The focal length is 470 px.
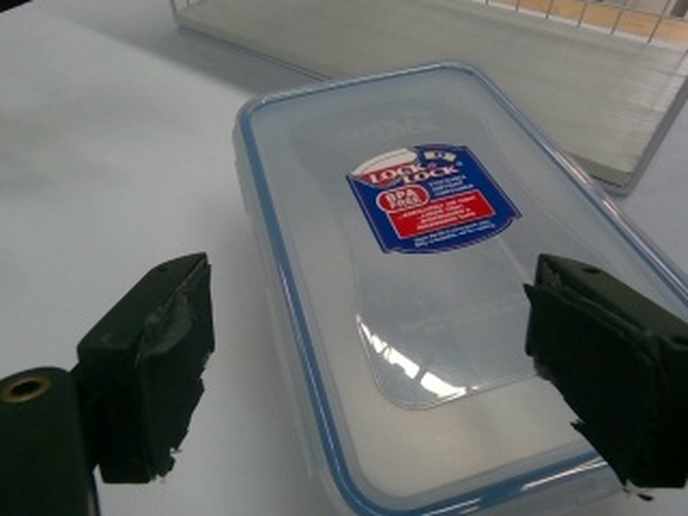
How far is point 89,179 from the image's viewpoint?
11.66 inches

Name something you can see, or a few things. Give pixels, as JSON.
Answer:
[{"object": "clear lidded container", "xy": [435, 267]}]

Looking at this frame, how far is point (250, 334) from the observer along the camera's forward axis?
0.739ft

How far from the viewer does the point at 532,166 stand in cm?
19.4

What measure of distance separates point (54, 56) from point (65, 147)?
13.9 cm

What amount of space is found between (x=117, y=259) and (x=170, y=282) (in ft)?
0.644

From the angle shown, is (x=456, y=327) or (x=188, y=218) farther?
(x=188, y=218)

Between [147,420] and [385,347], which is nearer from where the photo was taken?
[147,420]

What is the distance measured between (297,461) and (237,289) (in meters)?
0.092

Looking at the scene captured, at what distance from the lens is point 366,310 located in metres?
0.159

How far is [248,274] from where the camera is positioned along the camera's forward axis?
24.7cm

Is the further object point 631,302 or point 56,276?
point 56,276

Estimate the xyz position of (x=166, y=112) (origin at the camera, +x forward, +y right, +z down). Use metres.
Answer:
(0.340, -0.131, -0.107)

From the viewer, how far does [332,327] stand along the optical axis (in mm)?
155

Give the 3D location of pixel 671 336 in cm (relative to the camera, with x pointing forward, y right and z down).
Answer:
(6.7, 4.6, 1.1)

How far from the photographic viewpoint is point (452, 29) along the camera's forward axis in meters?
0.370

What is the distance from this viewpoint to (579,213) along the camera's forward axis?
18.0 centimetres

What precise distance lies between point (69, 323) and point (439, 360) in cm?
18.5
